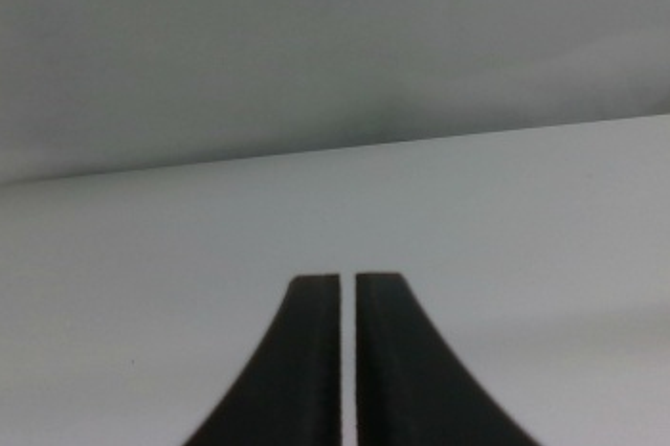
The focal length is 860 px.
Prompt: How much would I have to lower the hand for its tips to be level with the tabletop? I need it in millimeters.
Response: Roughly 232 millimetres.

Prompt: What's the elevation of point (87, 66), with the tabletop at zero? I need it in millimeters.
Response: Roughly 80 millimetres.

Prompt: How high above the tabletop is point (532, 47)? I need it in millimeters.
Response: Roughly 45 millimetres.

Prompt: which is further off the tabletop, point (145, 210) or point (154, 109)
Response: Point (154, 109).

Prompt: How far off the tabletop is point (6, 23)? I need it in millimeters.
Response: Roughly 120 millimetres.

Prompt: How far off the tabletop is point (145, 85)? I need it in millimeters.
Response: Roughly 59 millimetres.

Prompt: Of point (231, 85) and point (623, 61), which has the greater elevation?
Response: Point (231, 85).

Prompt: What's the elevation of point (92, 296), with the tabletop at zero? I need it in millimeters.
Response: Roughly 0 millimetres.

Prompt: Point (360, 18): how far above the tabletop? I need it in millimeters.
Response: Roughly 86 millimetres.

